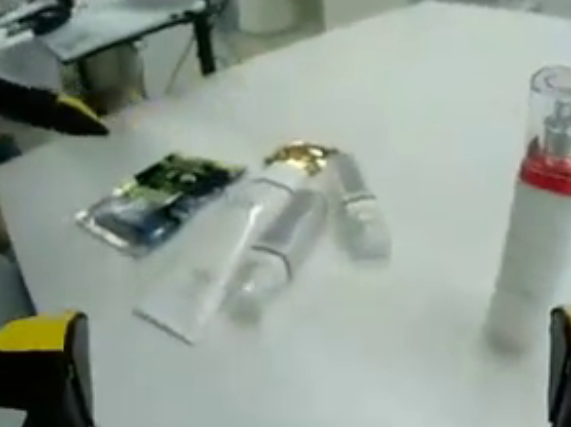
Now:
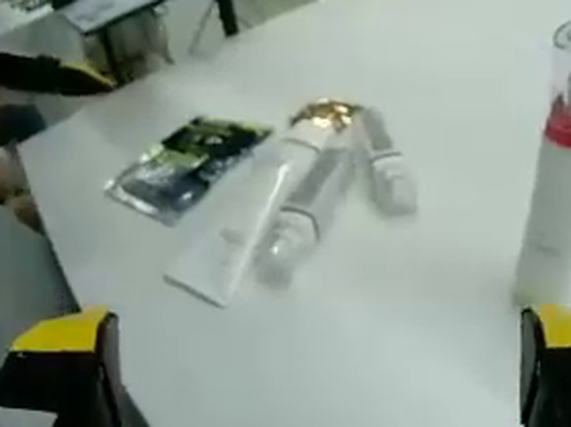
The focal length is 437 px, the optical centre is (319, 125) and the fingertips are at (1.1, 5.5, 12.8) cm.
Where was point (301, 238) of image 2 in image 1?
[273, 278]
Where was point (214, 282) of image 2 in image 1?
[183, 318]
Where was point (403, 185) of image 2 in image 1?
[376, 229]
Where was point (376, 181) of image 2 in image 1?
[349, 224]
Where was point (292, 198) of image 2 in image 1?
[265, 237]
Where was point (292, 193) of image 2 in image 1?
[265, 233]
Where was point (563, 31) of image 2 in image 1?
[540, 76]
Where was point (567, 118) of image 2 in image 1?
[542, 160]
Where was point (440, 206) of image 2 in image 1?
[413, 250]
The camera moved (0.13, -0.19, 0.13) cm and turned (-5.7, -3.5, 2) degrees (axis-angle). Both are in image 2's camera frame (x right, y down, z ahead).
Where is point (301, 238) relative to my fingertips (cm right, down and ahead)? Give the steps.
In image 1: (273, 278)
Lens distortion: small
With the camera's turn undone = (273, 278) rotated by (5.7, 3.5, -2) degrees = (305, 231)
Disparity in y = 231 - 238 = -7 px, too small to triangulate
Depth by eye ≈ 30.1 cm
Right of the camera ≈ -1.3 cm
Down from the camera ≈ 8.0 cm
From the fingertips = (right, down, depth) - fingertips = (-1.3, 8.0, 30.1) - (1.1, 5.5, 12.8) = (-2.4, 2.5, 17.3) cm
Is that point where the fingertips would close? no
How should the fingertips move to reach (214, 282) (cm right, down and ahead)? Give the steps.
In image 1: (183, 318)
Lens distortion: too large to triangulate
Depth by eye ≈ 28.7 cm
Right of the camera ≈ -7.4 cm
Down from the camera ≈ 11.1 cm
From the fingertips = (right, down, depth) - fingertips = (-7.4, 11.1, 28.7) - (1.1, 5.5, 12.8) = (-8.5, 5.6, 15.9) cm
Is that point where the fingertips would close? no
